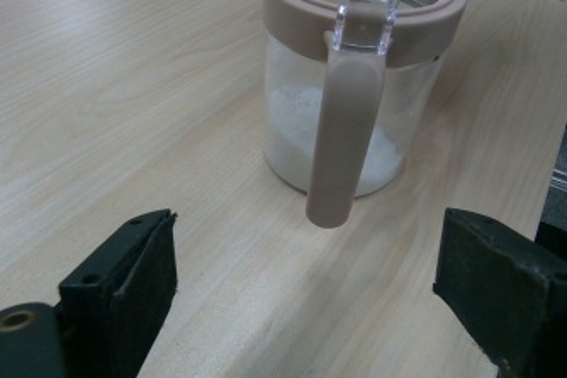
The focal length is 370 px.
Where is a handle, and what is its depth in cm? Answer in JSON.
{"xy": [342, 138], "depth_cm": 12.3}
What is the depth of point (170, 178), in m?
0.199
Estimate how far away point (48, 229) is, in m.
0.174
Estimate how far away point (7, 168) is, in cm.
19.8
